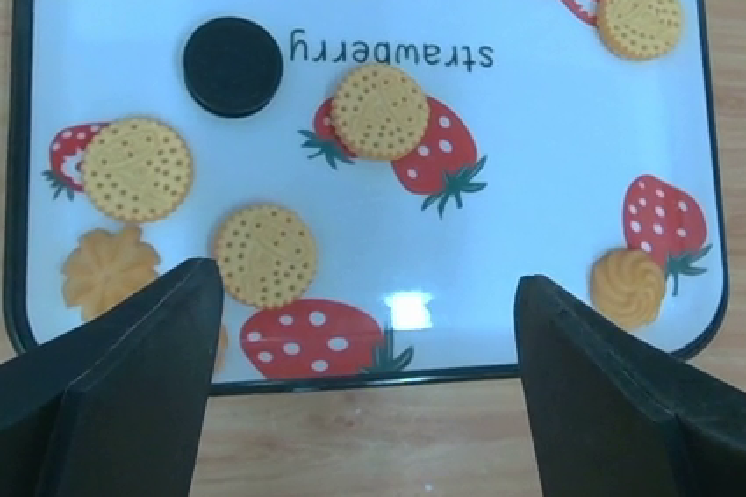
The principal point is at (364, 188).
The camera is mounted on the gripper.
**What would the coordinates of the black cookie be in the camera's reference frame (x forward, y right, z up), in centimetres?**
(36.2, -6.2, 6.2)

